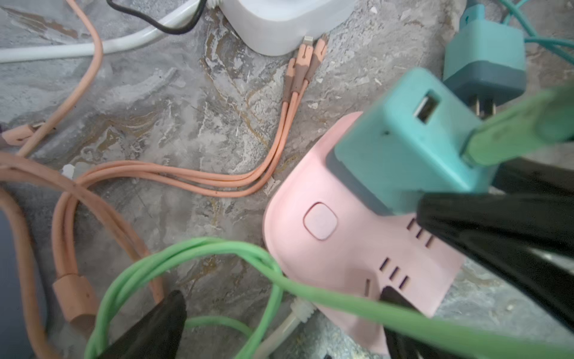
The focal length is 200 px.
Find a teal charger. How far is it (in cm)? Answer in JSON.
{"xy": [395, 159], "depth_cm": 6.6}
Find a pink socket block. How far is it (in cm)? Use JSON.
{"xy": [339, 248], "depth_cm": 9.9}
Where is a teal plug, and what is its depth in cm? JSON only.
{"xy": [485, 55], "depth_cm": 13.4}
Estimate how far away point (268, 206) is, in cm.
9.8
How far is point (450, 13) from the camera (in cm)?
17.0
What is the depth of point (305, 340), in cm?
11.9
